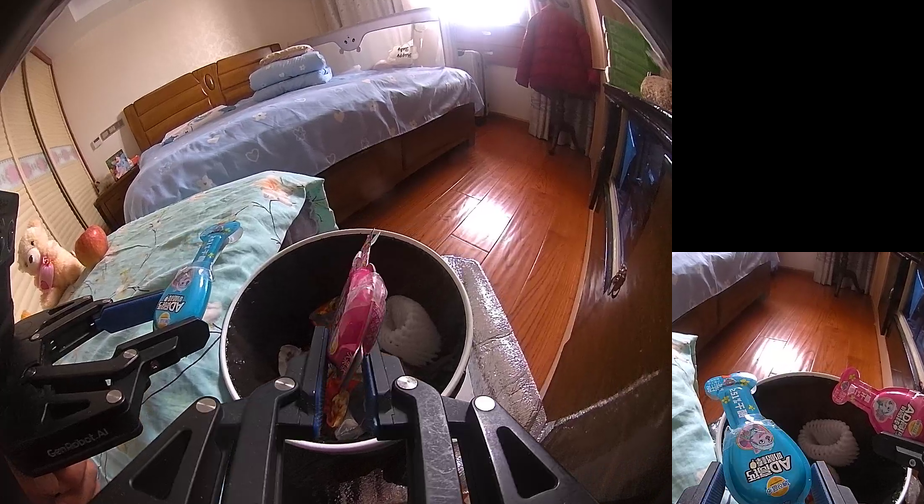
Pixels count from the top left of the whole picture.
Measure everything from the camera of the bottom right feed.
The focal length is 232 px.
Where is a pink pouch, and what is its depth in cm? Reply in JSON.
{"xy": [889, 408], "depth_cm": 15.5}
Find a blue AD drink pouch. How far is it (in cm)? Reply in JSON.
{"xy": [756, 454], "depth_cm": 11.6}
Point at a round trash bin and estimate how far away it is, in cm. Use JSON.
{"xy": [899, 496], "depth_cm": 17.3}
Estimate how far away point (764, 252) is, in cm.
125.5
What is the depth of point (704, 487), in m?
0.094
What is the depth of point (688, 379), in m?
0.280
